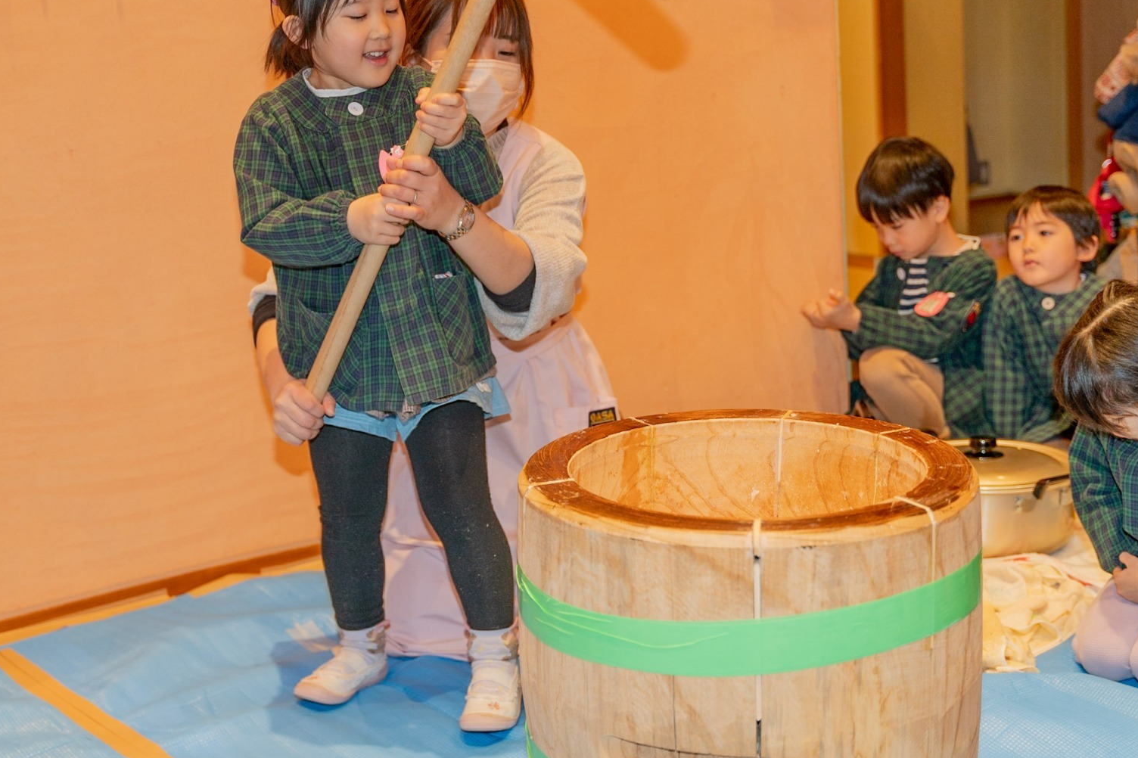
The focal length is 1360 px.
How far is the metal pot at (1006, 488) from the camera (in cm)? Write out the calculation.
Edge pixels: (950, 442), (1069, 538)
True size ≈ 25.1 cm
Apparent size = sqrt((1069 - 950)^2 + (538 - 442)^2) = 153 px
Distance from the camera = focal length * true size / apparent size = 1360 * 25.1 / 153 = 223.1 cm
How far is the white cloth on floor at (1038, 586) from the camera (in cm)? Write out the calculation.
Edge pixels: (1075, 518), (986, 670)
True size ≈ 26.8 cm
Apparent size = sqrt((1075 - 986)^2 + (670 - 518)^2) = 176 px
Distance from the camera = focal length * true size / apparent size = 1360 * 26.8 / 176 = 207.1 cm
